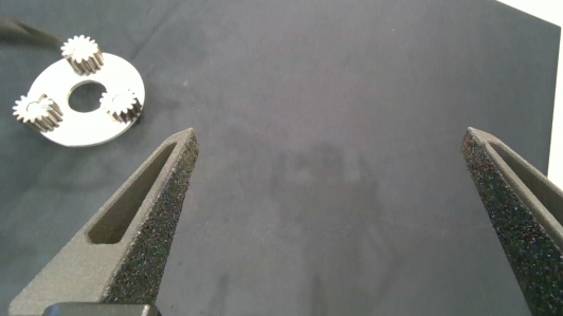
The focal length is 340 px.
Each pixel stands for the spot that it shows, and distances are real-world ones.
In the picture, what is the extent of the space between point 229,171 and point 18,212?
239 millimetres

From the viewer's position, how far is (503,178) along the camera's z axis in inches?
3.82

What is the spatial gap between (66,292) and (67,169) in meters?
0.416

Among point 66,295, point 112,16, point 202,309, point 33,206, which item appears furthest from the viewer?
point 112,16

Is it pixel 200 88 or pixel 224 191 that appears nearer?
pixel 224 191

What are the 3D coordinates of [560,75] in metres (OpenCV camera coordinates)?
(0.475, -0.141, 0.557)

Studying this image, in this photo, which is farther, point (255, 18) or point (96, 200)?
point (255, 18)

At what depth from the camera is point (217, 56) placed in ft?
1.666

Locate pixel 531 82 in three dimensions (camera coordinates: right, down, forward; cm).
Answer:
(41.4, -12.4, 54.4)

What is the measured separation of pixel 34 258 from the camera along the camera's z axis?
385mm

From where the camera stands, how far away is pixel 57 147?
435mm

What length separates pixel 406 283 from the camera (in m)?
0.406

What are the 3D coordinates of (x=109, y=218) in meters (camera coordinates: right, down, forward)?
(-0.043, 0.015, 0.087)

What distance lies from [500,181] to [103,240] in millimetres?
109

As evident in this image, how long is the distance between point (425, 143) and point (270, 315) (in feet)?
1.018

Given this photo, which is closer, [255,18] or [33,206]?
[33,206]

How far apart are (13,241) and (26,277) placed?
0.146ft

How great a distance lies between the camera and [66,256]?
0.076 m

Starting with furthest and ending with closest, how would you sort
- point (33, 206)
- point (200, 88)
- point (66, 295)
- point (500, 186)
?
1. point (200, 88)
2. point (33, 206)
3. point (500, 186)
4. point (66, 295)

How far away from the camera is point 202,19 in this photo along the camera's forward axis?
1.745 feet

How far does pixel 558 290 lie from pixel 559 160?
0.548 metres

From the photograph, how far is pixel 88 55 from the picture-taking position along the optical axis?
448 mm

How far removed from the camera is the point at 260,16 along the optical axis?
21.46 inches
